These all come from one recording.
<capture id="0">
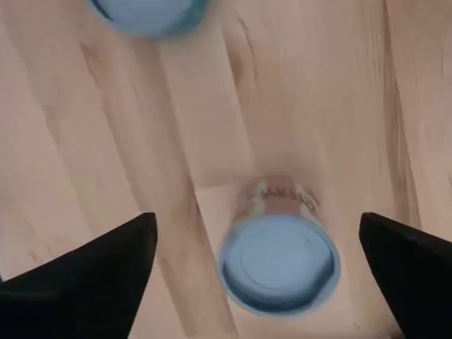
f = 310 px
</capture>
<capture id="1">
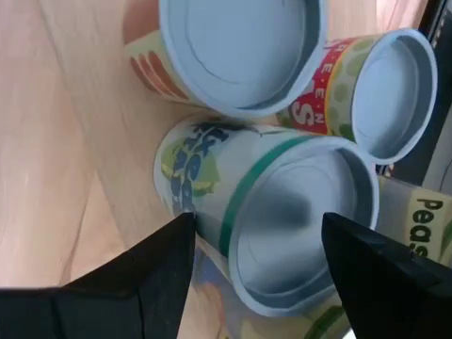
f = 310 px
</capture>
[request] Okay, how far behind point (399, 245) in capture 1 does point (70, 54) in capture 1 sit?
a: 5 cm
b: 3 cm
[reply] a
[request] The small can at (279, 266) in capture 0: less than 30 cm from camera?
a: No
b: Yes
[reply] b
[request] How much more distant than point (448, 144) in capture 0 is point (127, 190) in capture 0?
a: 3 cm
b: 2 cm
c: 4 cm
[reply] c
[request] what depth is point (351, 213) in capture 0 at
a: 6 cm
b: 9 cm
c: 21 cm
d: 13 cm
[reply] c
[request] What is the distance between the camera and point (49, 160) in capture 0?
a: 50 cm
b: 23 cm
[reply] b
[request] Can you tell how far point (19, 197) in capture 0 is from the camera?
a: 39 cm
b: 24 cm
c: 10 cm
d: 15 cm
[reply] b
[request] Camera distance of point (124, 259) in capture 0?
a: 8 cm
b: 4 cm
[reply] a
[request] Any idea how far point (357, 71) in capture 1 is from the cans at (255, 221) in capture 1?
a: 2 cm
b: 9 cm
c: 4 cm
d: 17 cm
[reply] b
